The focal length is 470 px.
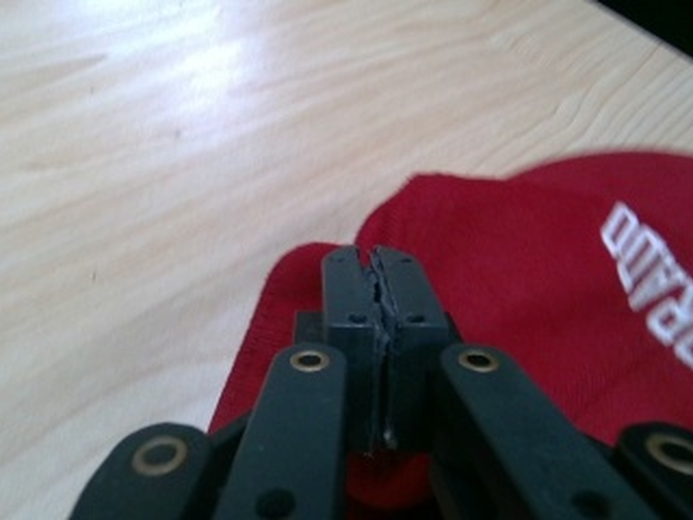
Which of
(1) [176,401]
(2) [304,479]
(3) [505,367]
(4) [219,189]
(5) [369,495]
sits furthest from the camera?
(4) [219,189]

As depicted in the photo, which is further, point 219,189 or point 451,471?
point 219,189

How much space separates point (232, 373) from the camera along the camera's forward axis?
139mm

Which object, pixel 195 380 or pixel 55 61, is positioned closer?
pixel 195 380

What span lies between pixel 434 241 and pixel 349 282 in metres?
0.067

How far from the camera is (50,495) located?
0.119m

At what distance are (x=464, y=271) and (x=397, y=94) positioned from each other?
0.129 meters

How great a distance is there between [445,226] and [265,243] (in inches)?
2.58

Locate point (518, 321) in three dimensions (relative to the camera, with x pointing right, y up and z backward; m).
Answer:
(0.049, -0.018, -0.137)

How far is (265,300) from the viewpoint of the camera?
0.154 metres

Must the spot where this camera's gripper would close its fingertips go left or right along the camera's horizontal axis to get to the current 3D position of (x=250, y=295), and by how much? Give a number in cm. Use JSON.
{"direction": "left", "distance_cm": 3.7}

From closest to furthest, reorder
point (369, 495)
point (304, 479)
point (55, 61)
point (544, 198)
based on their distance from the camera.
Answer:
1. point (304, 479)
2. point (369, 495)
3. point (544, 198)
4. point (55, 61)

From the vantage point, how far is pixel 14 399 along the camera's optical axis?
0.129 m

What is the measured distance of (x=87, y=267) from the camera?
6.13 inches

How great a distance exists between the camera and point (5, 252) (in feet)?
0.501

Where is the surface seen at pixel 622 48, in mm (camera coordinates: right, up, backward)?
(177, 136, -310)

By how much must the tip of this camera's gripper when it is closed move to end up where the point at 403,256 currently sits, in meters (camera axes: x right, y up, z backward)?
(0.010, 0.003, -0.002)

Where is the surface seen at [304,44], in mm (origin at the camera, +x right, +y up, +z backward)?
(-23, 115, -250)

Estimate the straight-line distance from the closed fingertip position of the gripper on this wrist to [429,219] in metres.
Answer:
0.058

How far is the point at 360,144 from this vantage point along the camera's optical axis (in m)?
0.215

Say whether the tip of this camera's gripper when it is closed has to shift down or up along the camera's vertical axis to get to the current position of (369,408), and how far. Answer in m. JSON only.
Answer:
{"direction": "down", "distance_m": 0.024}

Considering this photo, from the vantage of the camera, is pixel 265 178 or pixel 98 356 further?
pixel 265 178

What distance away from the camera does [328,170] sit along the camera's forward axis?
202 millimetres

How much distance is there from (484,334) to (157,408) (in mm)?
97

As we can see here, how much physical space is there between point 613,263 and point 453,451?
10.9cm

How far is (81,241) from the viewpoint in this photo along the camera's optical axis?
0.527 ft

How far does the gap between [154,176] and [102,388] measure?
0.086m
